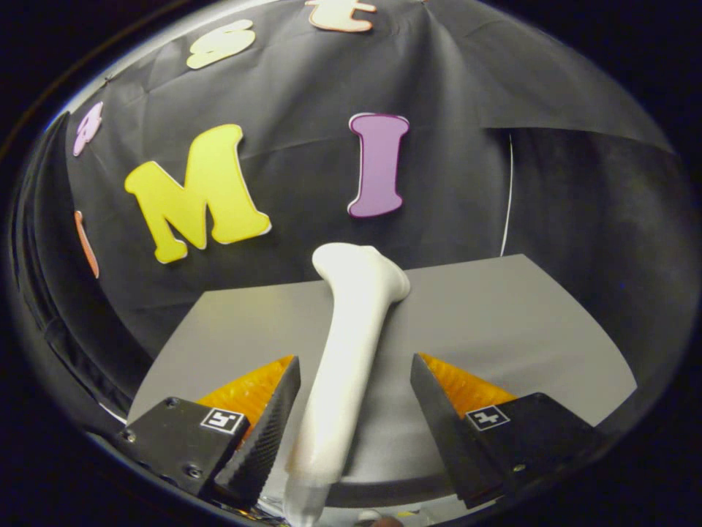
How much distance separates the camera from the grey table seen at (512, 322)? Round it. The grey table seen at (512, 322) sits 8 inches from the camera.
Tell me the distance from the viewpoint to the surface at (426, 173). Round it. The photo places the surface at (426, 173) at a depth of 23 inches.
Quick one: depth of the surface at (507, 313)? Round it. The depth at the surface at (507, 313) is 9 inches.
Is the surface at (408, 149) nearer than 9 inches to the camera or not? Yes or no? No
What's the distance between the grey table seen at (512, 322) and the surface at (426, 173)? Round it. The grey table seen at (512, 322) and the surface at (426, 173) sit about 20 inches from each other.
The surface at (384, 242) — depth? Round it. Seen from the camera, the surface at (384, 242) lies at a depth of 27 inches.
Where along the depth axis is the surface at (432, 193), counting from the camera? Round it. The range from the camera to the surface at (432, 193) is 24 inches.
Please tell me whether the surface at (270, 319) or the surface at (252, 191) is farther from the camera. As for the surface at (270, 319) and the surface at (252, 191), the farther away is the surface at (252, 191).
